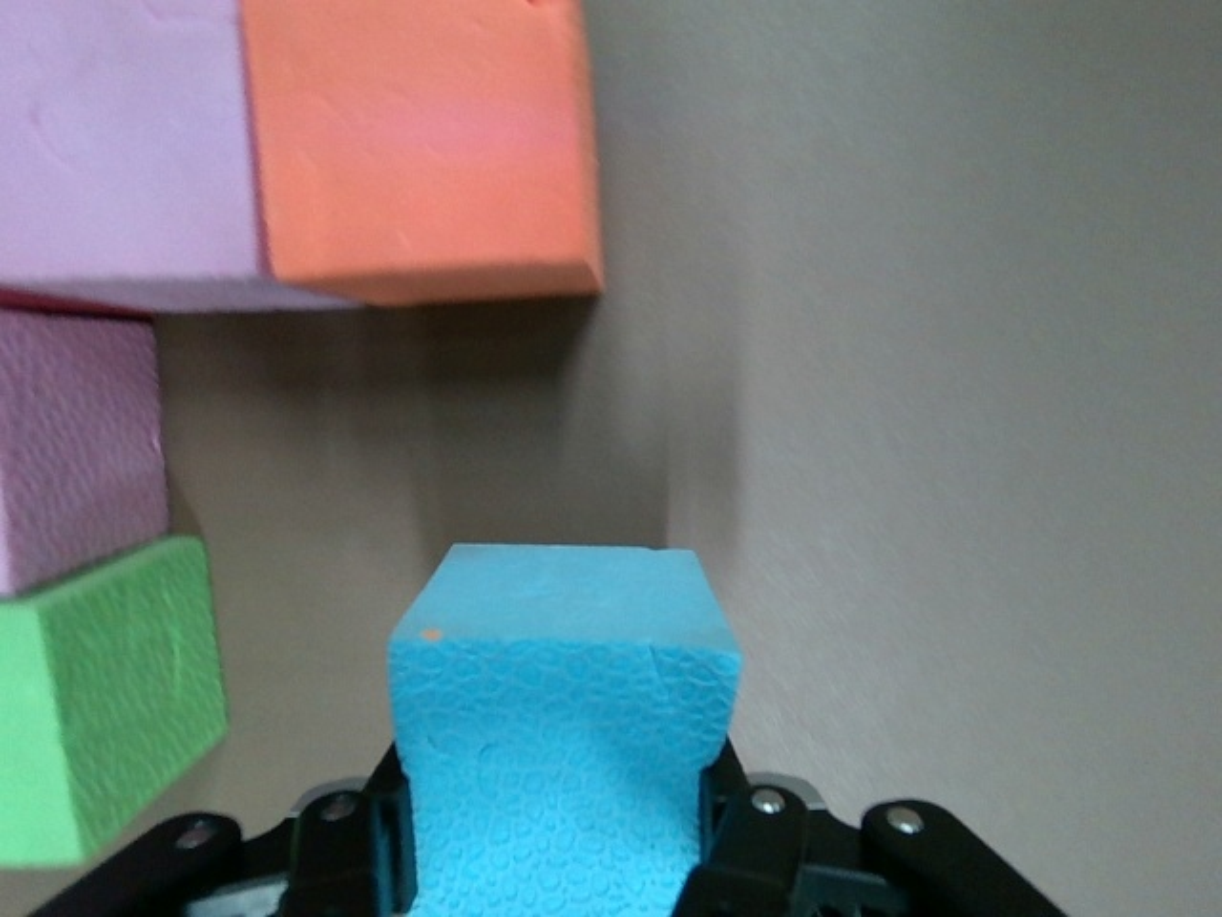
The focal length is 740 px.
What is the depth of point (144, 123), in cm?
13.8
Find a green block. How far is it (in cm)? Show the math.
Pixel: (96, 698)
Edges: (113, 558), (113, 839)
Size in pixels = 839 - 558 = 281 px
Actual size: about 6.4 cm
Depth = focal length * actual size / size in pixels = 740 * 6.4 / 281 = 16.9 cm
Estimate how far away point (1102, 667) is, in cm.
20.5
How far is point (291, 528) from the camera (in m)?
0.210
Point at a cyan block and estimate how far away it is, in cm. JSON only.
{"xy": [560, 717], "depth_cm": 11.8}
